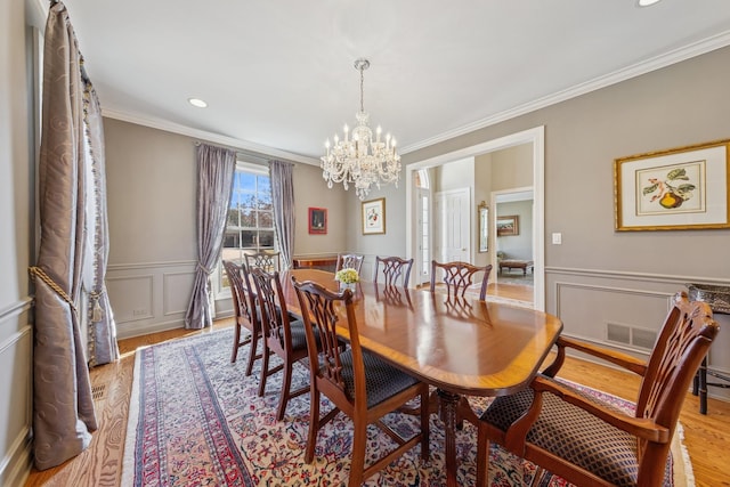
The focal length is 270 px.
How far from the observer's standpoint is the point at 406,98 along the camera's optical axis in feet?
9.11

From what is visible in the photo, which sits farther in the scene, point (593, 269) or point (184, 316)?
point (184, 316)

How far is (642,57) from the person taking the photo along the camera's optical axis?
215 centimetres

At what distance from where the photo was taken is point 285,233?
4379 millimetres

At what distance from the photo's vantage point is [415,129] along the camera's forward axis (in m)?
3.54

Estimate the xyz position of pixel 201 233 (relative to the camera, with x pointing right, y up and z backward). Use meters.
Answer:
(-2.18, 0.14, -3.55)

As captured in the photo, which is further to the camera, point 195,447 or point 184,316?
point 184,316

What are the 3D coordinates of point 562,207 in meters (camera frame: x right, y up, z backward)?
(2.00, 0.37, -2.70)

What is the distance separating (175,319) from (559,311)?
454 cm

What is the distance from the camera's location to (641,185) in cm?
227

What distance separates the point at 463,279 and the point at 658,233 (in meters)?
1.68

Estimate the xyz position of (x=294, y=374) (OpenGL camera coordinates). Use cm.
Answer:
(-62, -117, -237)

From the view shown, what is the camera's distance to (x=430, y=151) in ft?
12.8

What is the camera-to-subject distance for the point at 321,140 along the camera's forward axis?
3.93 m

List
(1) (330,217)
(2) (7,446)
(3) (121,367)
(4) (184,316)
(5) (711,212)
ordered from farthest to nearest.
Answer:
(1) (330,217) → (4) (184,316) → (3) (121,367) → (5) (711,212) → (2) (7,446)

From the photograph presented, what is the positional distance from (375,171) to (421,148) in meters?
1.88

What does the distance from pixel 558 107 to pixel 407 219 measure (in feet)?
7.24

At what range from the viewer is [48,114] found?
153cm

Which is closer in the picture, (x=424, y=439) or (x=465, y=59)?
(x=424, y=439)

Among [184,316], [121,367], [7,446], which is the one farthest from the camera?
[184,316]

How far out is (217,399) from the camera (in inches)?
77.9

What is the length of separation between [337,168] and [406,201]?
6.35ft

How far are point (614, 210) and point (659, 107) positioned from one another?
0.86 metres
